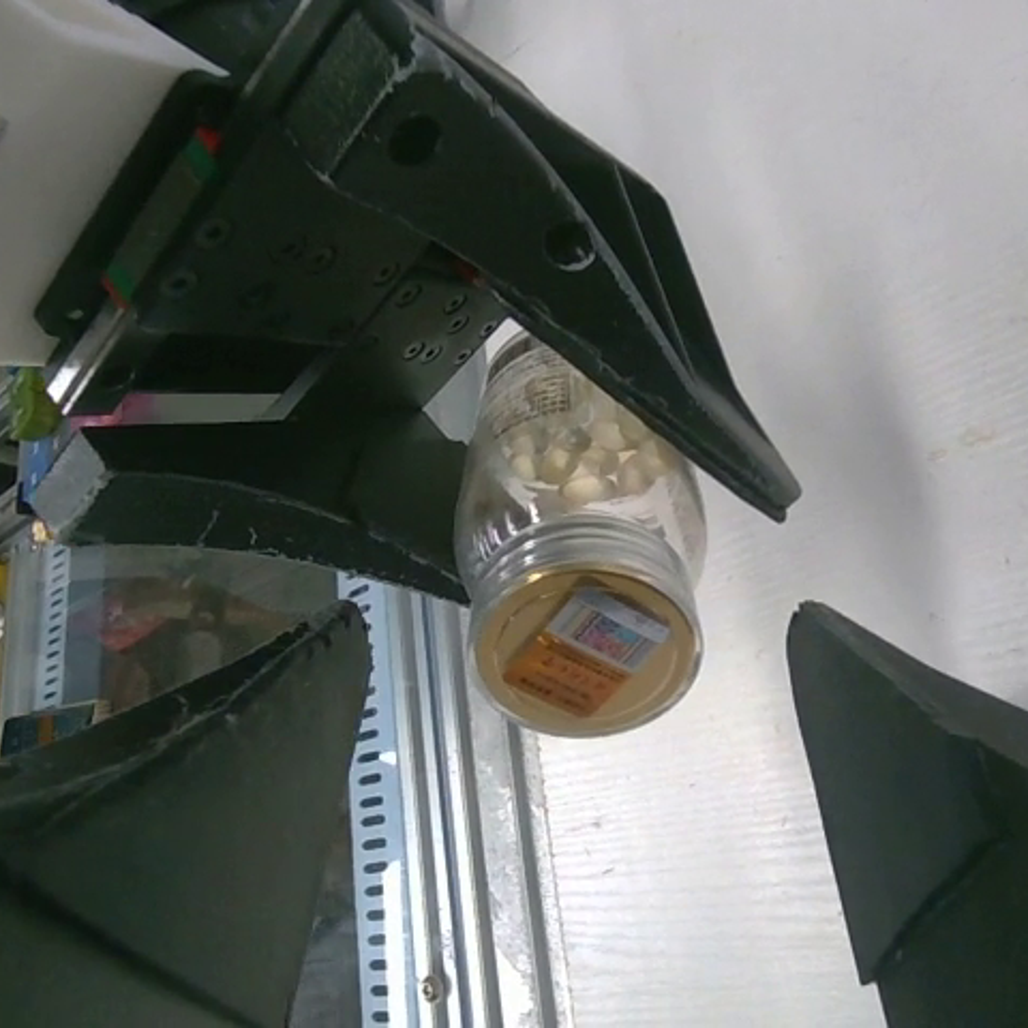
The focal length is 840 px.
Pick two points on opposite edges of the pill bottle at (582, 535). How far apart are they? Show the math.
Actual size: about 4.8 cm
Edges: (457, 535), (705, 535)
Size in pixels = 705 - 457 = 248 px
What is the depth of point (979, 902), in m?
0.077
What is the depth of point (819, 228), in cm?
32.7
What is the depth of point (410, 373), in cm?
19.5
